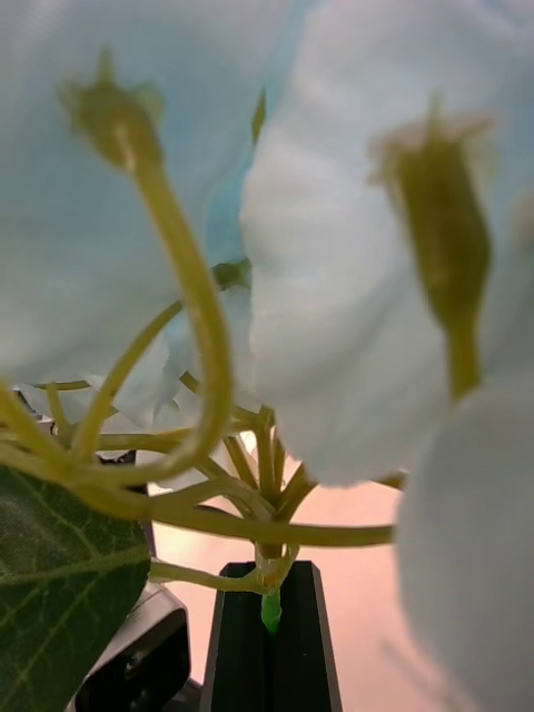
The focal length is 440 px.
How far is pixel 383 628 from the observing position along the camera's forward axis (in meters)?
0.35

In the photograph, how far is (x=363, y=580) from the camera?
0.39 metres

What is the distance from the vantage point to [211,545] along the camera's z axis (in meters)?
0.57

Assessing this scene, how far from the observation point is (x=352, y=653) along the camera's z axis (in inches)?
14.17

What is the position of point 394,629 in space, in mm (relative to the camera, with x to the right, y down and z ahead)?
(106, 217, 345)

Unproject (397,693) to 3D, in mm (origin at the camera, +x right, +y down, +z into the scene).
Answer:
(101, 249, 320)

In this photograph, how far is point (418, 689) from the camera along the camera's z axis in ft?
1.02

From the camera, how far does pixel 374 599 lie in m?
0.37

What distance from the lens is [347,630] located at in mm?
373

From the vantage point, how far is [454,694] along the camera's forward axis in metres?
0.29

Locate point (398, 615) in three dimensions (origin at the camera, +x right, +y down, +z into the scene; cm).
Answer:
(11.1, 20.8, 34.9)

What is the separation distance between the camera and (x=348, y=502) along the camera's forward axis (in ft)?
1.45
